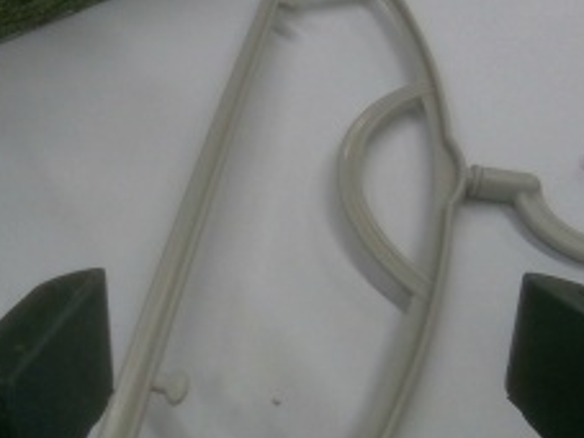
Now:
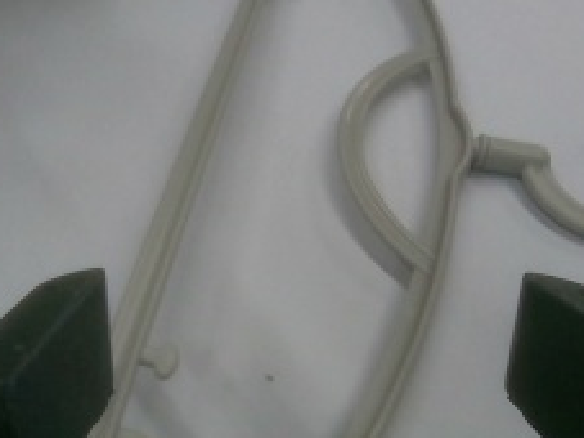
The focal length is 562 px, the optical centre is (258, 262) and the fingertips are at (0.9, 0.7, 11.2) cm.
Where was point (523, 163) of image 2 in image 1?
[515, 191]
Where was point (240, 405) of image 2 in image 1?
[249, 429]
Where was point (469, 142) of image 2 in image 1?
[463, 173]
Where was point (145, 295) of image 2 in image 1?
[157, 323]
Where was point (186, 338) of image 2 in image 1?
[196, 365]
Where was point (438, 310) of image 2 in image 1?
[436, 334]
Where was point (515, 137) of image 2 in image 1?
[507, 167]
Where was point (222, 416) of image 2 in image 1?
out of view
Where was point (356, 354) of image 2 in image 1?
[358, 378]
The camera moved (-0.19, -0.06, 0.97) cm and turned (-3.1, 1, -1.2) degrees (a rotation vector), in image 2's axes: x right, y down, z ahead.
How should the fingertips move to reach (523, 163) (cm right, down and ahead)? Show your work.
In image 1: (515, 191)
Lens distortion: small
With the camera's turn undone = (515, 191) rotated by (3.1, -1, 1.2) degrees = (507, 166)
Shift in x = 507 - 523 = -16 px
Pixels from centre = 507 - 258 = 249 px
Depth = (focal length · move right - pixels from centre · move ahead) / shift = (562 · (-0.19) - 249 · 0.97) / (-16) = (-106.78 - 241.53) / (-16) = -348.31 / (-16) = 21.8 cm
Right of the camera = (x - centre x) · depth / focal length = (523 - 258) · 21.8 / 562 = 10.3 cm
Down from the camera = (y - centre y) · depth / focal length = (163 - 262) · 21.8 / 562 = -3.8 cm
Offset = (right, down, depth) - fingertips = (10.3, -3.8, 21.8) - (0.9, 0.7, 11.2) = (9.4, -4.5, 10.6) cm
Is that point where the fingertips would close? no
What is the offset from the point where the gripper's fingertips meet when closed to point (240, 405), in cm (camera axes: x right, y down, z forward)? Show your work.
In image 1: (249, 429)
Lens distortion: small
With the camera's turn undone = (249, 429) rotated by (3.1, -1, 1.2) degrees = (236, 396)
Shift in y = 396 - 405 = -9 px, too small to triangulate
Depth by eye ≈ 16.8 cm
Right of the camera = (x - centre x) · depth / focal length = (240 - 258) · 16.8 / 562 = -0.5 cm
Down from the camera = (y - centre y) · depth / focal length = (405 - 262) · 16.8 / 562 = 4.3 cm
Offset = (right, down, depth) - fingertips = (-0.5, 4.3, 16.8) - (0.9, 0.7, 11.2) = (-1.4, 3.6, 5.6) cm
Is that point where the fingertips would close? no
